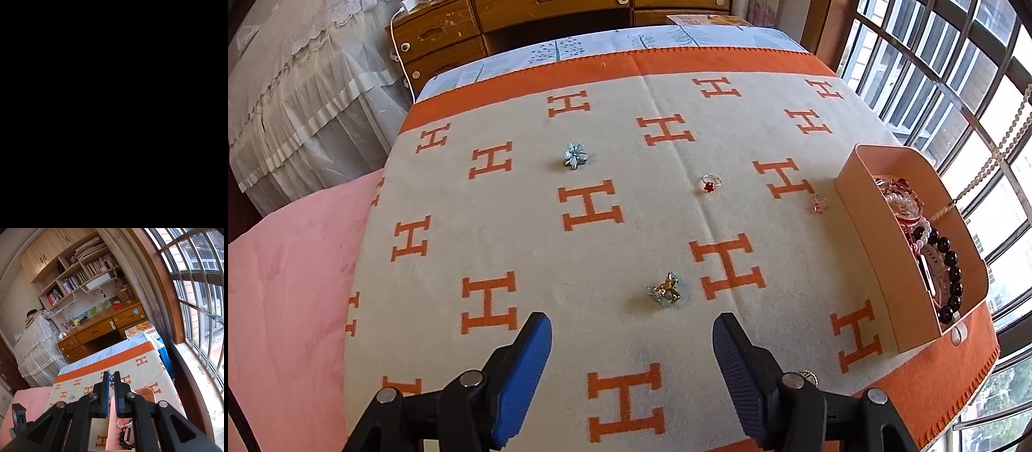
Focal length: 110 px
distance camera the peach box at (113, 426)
0.21 meters.
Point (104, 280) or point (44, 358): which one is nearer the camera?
Point (104, 280).
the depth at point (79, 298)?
1.50 meters.
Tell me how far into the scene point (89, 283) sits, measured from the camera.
1.10 meters.
